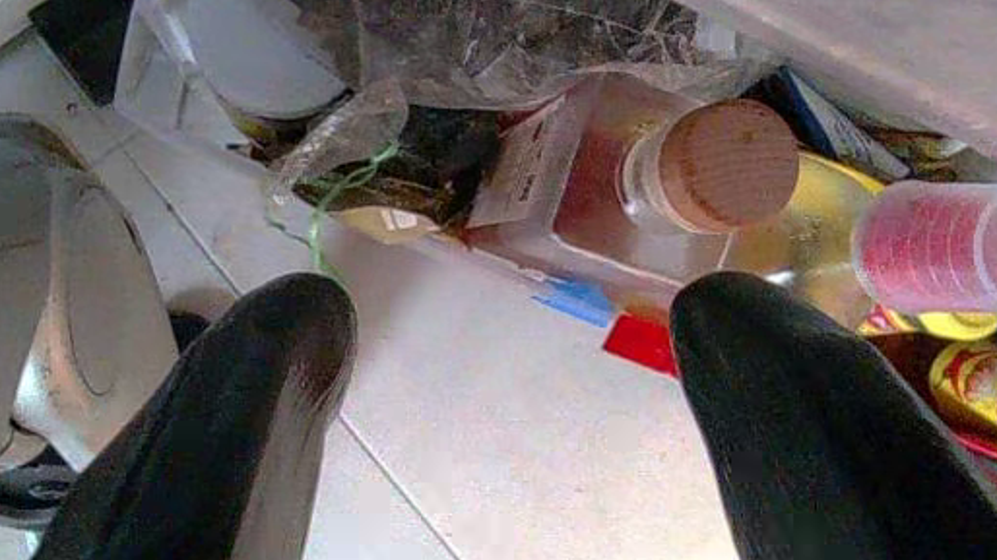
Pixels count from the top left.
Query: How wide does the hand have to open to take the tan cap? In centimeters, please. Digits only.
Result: 3.4
